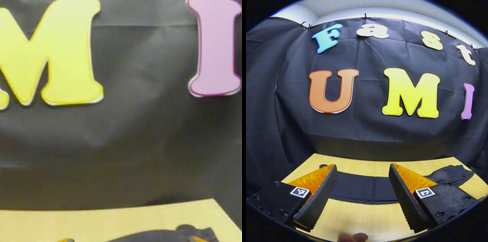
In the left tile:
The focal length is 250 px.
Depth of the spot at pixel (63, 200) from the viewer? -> 0.712 meters
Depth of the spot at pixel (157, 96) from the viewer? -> 0.669 meters
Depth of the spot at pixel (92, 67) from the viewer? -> 0.654 meters
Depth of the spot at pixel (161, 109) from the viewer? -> 0.675 meters
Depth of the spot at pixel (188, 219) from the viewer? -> 0.619 meters
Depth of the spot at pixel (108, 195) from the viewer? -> 0.717 meters
